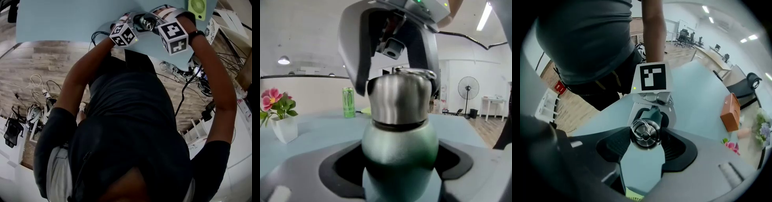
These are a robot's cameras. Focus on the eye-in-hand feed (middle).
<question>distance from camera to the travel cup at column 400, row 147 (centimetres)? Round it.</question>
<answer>6</answer>
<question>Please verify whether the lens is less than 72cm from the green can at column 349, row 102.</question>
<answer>Yes.</answer>
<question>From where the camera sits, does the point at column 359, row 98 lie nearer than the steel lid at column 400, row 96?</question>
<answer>No.</answer>
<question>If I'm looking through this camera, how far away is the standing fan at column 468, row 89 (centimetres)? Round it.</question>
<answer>192</answer>
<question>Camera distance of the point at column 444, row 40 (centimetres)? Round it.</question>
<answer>220</answer>
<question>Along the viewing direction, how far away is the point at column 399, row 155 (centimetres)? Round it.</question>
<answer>6</answer>
